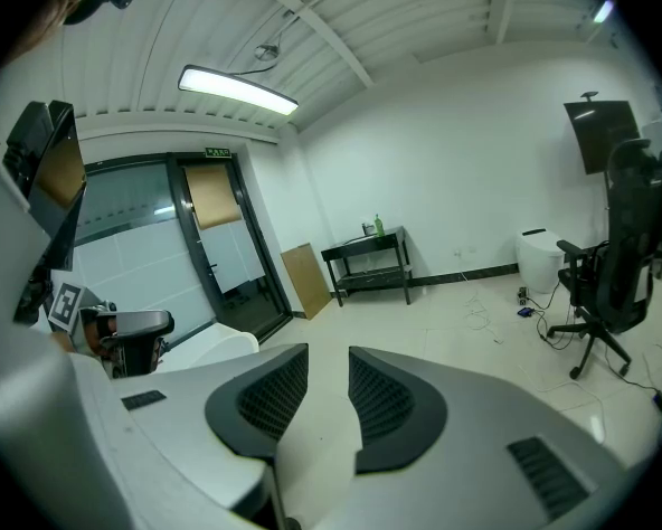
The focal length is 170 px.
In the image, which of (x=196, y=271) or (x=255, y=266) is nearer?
(x=196, y=271)

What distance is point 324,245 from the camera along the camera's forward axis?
7.917ft

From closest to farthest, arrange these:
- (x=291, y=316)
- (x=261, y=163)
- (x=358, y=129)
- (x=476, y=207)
1. (x=476, y=207)
2. (x=358, y=129)
3. (x=261, y=163)
4. (x=291, y=316)

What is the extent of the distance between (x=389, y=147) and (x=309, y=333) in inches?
94.80

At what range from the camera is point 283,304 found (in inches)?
93.77

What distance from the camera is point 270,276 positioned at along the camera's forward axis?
2.245 meters

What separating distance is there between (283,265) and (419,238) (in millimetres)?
1758

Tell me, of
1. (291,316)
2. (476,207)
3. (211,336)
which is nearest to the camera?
(211,336)

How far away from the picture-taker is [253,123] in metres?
1.783

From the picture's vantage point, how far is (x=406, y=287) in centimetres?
172.7

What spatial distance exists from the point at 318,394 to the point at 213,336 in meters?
1.040

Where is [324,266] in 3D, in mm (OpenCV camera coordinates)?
(-93, 25, 2529)

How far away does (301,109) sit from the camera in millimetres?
1788

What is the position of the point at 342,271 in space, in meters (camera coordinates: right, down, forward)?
(0.175, 0.092, 2.497)

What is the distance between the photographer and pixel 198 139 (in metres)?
1.371

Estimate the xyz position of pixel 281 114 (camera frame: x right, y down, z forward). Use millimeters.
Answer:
(-681, -2054, 1792)

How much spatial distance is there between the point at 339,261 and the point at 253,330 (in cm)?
153.0

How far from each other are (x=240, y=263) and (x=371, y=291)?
1.834m

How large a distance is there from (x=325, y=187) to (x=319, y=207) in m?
0.315

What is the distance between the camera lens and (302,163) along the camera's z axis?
7.090 feet

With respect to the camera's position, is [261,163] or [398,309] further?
[261,163]

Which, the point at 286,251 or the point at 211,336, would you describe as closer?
the point at 211,336

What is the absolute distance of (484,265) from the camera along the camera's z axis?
156.0 cm
